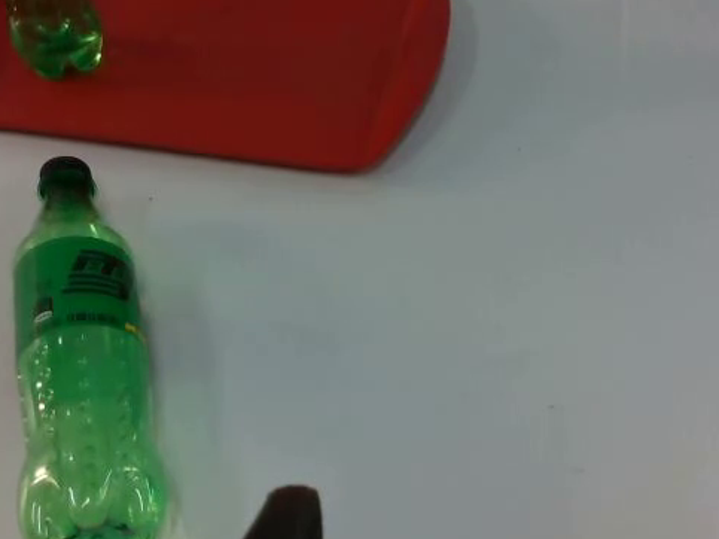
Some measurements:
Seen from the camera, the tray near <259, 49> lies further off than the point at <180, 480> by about twenty-three centimetres.
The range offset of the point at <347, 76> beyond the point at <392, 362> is sixteen centimetres.
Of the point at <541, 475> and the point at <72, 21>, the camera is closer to the point at <541, 475>.
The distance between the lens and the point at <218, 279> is fifty-two centimetres.
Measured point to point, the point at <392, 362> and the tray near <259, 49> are twenty-nine centimetres apart.
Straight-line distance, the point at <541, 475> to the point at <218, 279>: twenty-one centimetres.
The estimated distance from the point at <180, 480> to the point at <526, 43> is forty-one centimetres.
